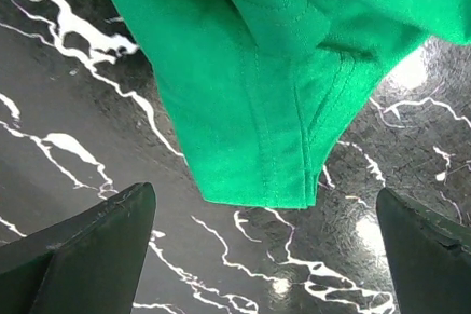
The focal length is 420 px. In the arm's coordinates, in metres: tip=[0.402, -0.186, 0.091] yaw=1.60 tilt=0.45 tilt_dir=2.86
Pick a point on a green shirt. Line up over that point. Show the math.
Green shirt: pixel (280, 18)
Going straight down, the gripper lands at: (251, 139)
Offset right in the picture ≈ 0.006 m
Offset up in the picture ≈ 0.059 m
Picture right, in the arm's axes = (cos(yaw), sin(yaw)) = (cos(1.60), sin(1.60)) = (-0.029, 1.000)
Picture up, in the arm's axes = (-sin(yaw), cos(yaw)) = (-1.000, -0.029)
Move = offset right × picture right + offset up × picture up = 0.006 × (-0.029, 1.000) + 0.059 × (-1.000, -0.029) = (-0.059, 0.004) m
Target = tip + move = (0.402, -0.186) + (-0.059, 0.004) = (0.343, -0.182) m
Length of the move = √((-0.059)² + 0.004²) = 0.059 m
Lined up before moving (within 0.02 m)? 0.059 ≥ 0.02, so no
